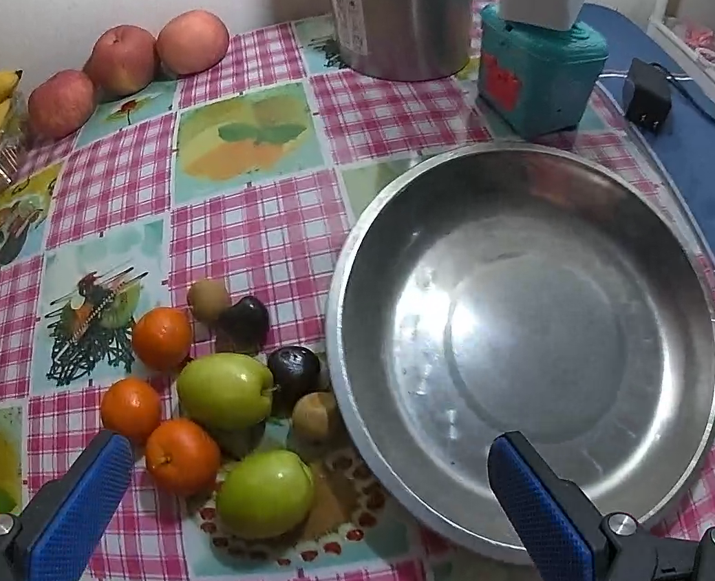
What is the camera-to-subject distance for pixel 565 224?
0.257 metres

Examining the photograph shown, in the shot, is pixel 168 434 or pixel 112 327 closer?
pixel 168 434

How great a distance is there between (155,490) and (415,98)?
1.122 feet

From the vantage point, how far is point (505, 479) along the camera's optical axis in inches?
3.74

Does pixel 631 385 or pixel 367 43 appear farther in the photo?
pixel 367 43

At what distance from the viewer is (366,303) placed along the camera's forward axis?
0.224 metres

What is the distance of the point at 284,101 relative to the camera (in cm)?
33.2

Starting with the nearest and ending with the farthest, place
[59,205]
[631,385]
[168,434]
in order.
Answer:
[168,434], [631,385], [59,205]

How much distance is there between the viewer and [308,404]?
19.9cm

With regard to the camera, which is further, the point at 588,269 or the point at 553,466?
the point at 588,269

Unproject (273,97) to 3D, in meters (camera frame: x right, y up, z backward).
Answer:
(-0.069, 0.170, -0.337)

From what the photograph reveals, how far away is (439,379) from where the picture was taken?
0.724 feet

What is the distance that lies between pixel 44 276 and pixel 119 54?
0.791 feet

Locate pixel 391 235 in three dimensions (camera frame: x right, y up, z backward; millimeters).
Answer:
(19, 31, -239)

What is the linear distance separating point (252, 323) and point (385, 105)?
8.31 inches

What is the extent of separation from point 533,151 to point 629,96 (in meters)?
0.172

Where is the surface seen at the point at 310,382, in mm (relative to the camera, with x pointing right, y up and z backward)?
(-24, -47, -212)

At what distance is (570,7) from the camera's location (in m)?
0.201

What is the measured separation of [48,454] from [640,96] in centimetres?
53.8

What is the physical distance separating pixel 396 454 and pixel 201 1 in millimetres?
471

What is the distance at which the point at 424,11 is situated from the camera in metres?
0.281

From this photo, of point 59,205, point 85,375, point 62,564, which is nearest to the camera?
point 62,564

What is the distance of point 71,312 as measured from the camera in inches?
10.11
